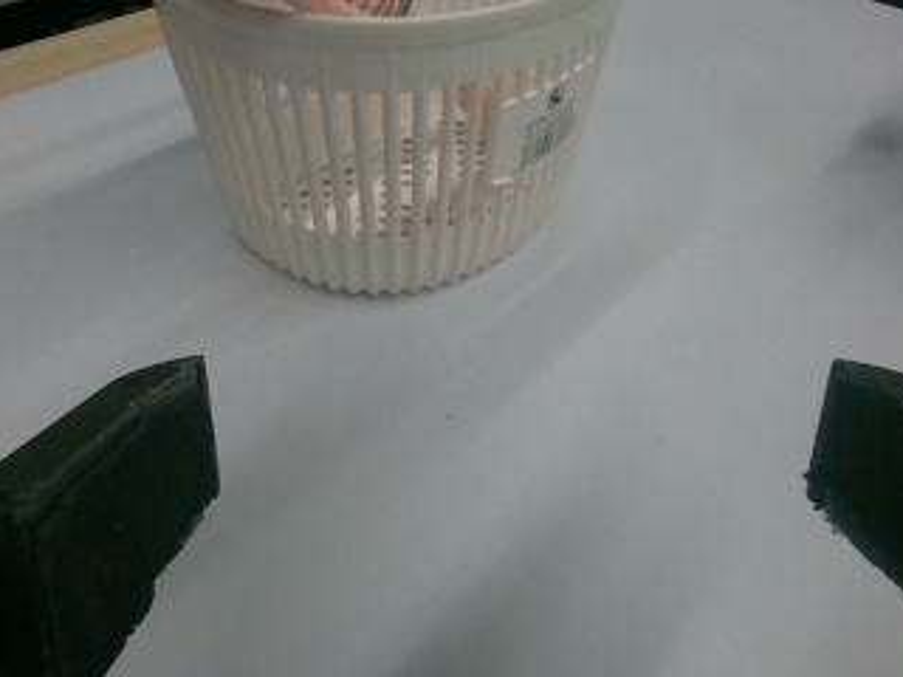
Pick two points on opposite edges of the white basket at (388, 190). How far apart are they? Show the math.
Actual size ≈ 12.5 cm
Edge pixels: (207, 146), (574, 146)
Size in pixels = 574 - 207 = 367 px
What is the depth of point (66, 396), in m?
0.193
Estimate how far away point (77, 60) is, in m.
0.364
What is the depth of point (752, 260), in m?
0.256
